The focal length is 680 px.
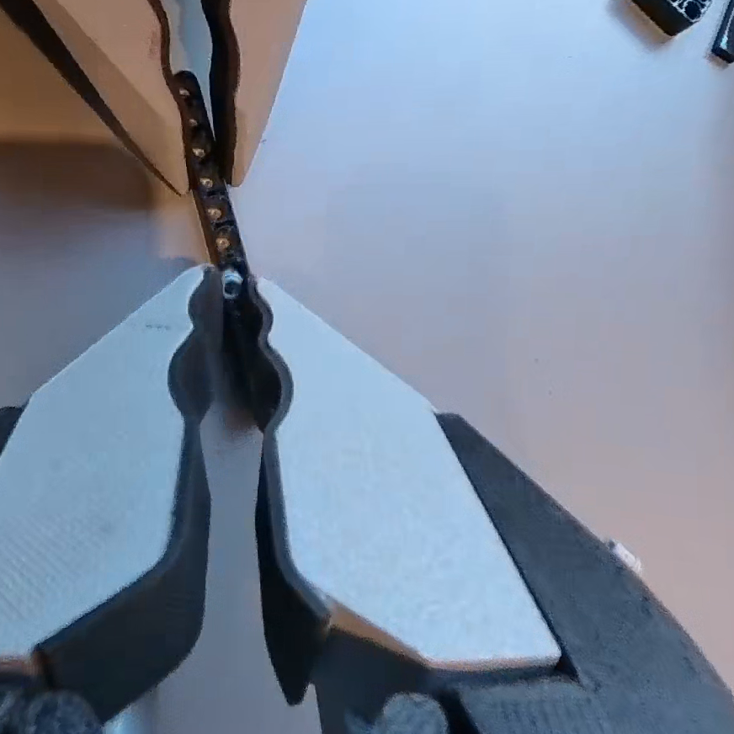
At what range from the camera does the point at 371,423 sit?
0.315 ft

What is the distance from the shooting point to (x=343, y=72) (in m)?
0.187

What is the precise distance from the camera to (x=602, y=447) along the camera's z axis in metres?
0.213

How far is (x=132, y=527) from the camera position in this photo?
0.074 m

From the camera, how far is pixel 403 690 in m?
0.067

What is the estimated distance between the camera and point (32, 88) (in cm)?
15.2

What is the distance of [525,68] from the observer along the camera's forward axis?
21.1 centimetres

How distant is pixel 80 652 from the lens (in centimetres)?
6.2
